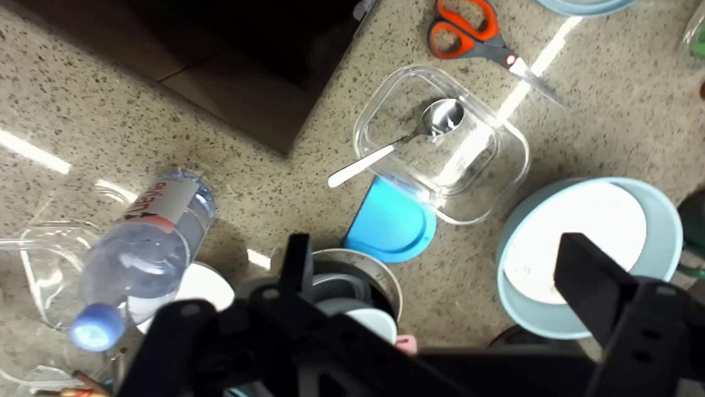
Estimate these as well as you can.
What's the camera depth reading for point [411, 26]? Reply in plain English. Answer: Close to 19.6 inches.
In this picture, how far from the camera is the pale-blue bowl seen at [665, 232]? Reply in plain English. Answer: About 21.0 inches from the camera.
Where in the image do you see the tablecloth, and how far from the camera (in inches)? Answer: I don't see the tablecloth anywhere in the frame.
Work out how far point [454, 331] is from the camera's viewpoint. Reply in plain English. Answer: Depth: 26.2 inches.
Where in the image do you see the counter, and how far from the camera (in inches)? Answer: [234, 194], 21.8 inches
